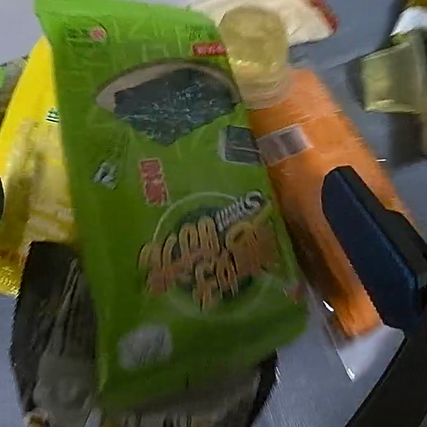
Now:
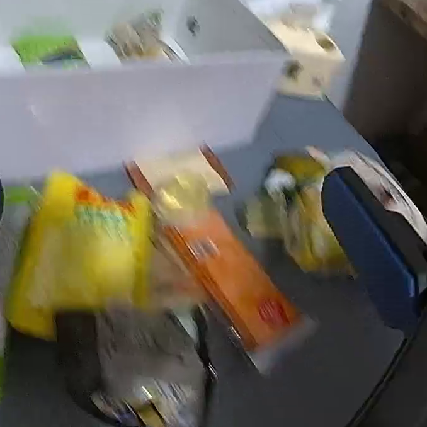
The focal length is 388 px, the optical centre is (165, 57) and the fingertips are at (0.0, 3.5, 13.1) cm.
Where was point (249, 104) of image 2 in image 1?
out of view
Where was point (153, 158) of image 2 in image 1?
out of view
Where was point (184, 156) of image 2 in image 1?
out of view
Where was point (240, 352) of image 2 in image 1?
[326, 335]
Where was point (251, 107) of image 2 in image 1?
out of view
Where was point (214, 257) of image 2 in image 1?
[298, 154]
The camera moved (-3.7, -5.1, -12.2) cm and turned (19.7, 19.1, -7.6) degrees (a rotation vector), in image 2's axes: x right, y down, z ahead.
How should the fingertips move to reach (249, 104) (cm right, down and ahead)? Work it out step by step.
Match in image 1: out of view, so can't triangulate
Depth by eye ≈ 35.8 cm
Right of the camera = (x - centre x) * depth / focal length = (249 - 165) * 35.8 / 388 = 7.8 cm
Down from the camera = (y - centre y) * depth / focal length = (104 - 57) * 35.8 / 388 = 4.3 cm
From the fingertips = (right, down, depth) - fingertips = (7.8, 4.3, 35.8) - (0.0, 3.5, 13.1) = (7.8, 0.8, 22.7) cm
Between the fingers? no
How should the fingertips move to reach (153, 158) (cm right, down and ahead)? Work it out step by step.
Match in image 1: out of view, so can't triangulate
Depth by eye ≈ 34.7 cm
Right of the camera ≈ -1.1 cm
Down from the camera ≈ 9.2 cm
From the fingertips = (right, down, depth) - fingertips = (-1.1, 9.2, 34.7) - (0.0, 3.5, 13.1) = (-1.1, 5.7, 21.6) cm
Between the fingers? no
